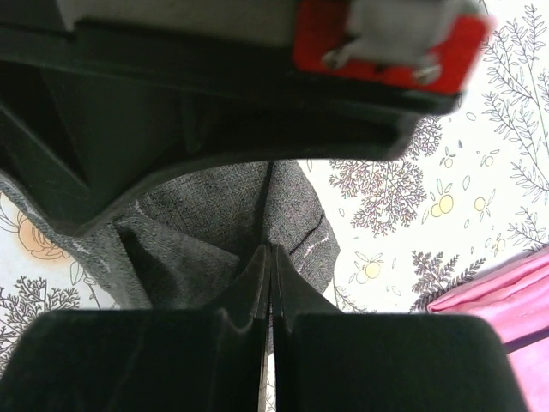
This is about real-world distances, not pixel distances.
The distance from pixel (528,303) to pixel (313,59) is 236 mm.
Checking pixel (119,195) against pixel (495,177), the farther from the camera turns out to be pixel (495,177).
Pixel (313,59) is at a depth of 37 mm.
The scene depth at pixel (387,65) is 35 mm.
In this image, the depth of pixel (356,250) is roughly 194 mm.
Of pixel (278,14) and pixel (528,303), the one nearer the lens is pixel (278,14).
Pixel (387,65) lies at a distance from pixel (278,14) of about 13 mm.
